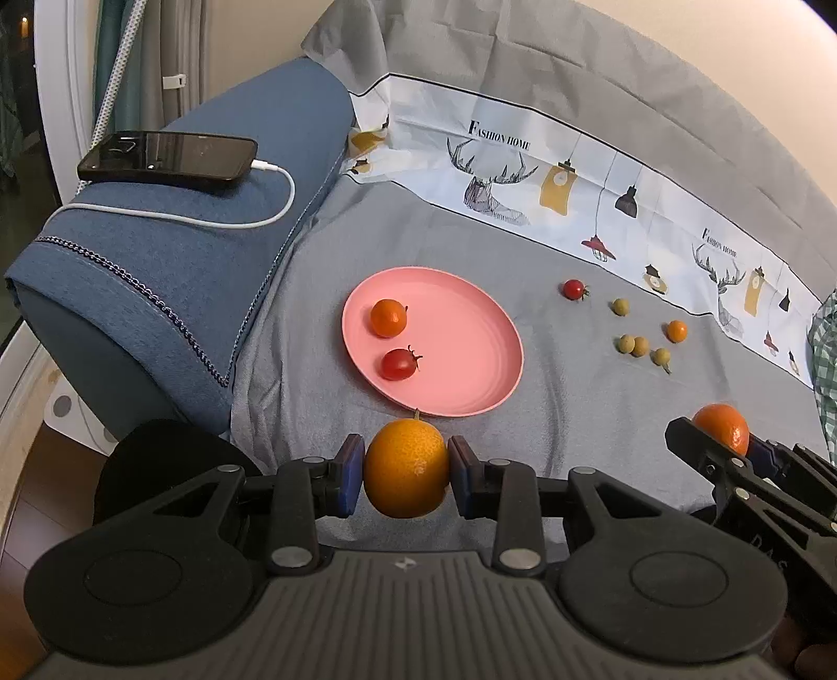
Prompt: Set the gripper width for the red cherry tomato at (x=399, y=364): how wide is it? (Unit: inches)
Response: 1.3 inches.

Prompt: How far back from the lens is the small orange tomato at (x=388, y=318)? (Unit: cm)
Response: 39.6 centimeters.

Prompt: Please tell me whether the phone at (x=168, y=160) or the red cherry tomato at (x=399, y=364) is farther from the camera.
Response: The red cherry tomato.

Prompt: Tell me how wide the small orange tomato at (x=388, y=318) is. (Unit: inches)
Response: 1.5 inches.

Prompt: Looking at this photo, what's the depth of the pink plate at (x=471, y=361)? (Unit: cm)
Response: 42.1 centimeters.

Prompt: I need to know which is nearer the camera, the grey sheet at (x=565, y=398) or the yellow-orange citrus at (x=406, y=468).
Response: The yellow-orange citrus.

